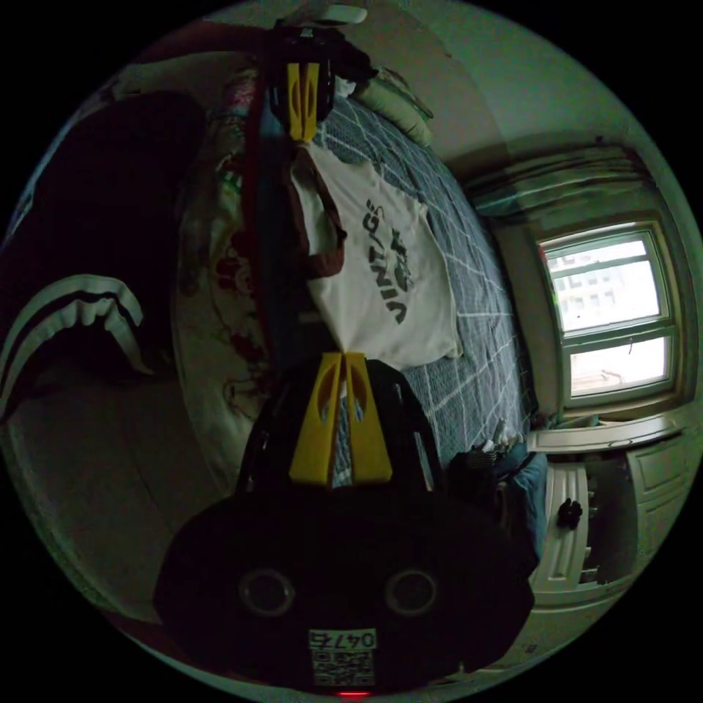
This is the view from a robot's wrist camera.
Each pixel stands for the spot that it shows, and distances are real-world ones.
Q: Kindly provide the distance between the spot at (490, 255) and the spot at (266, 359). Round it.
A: ~68 inches
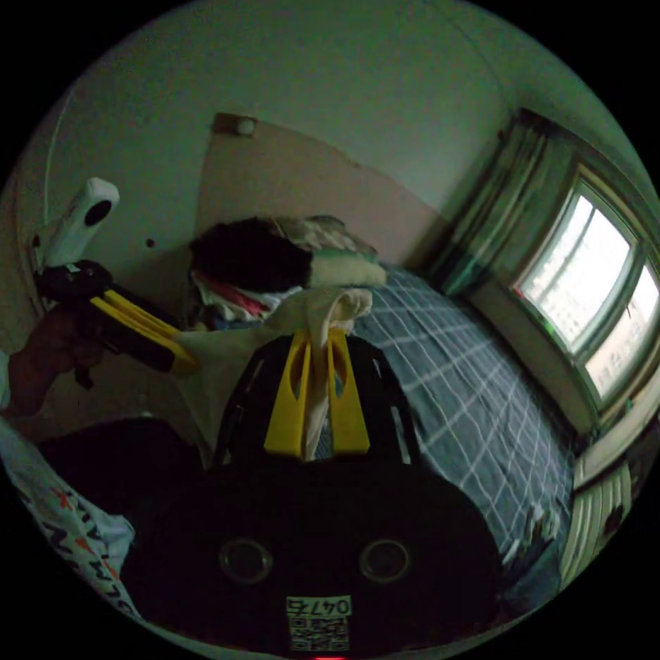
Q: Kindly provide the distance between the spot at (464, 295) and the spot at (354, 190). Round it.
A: ~60 inches
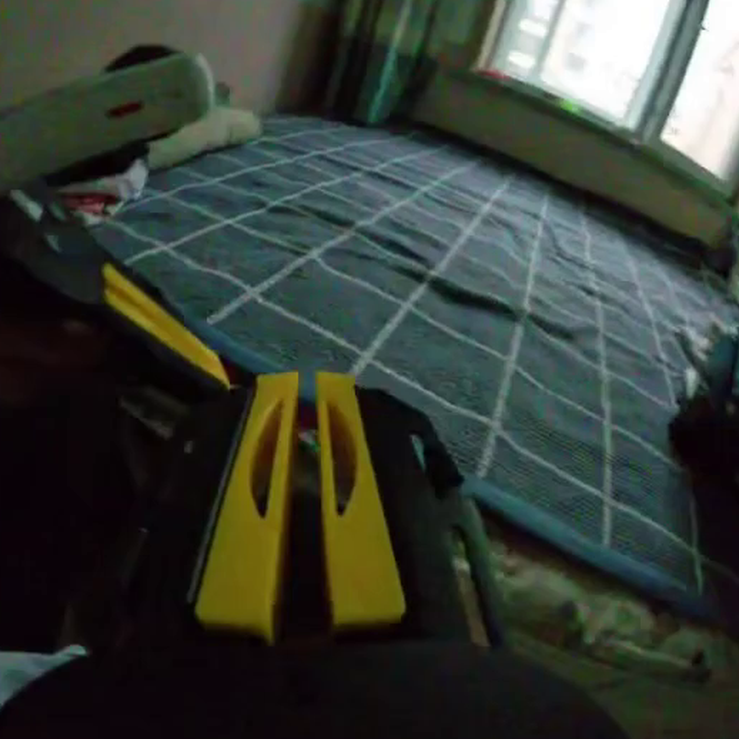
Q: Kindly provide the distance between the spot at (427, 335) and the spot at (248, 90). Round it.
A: ~66 inches
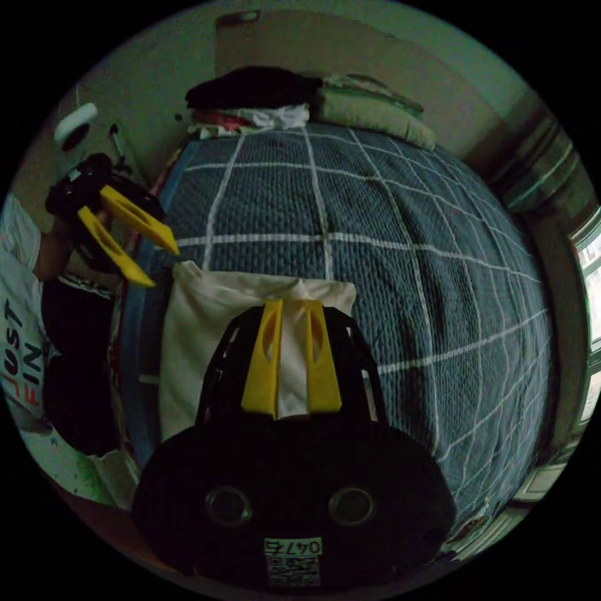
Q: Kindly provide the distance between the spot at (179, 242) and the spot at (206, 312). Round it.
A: ~5 inches
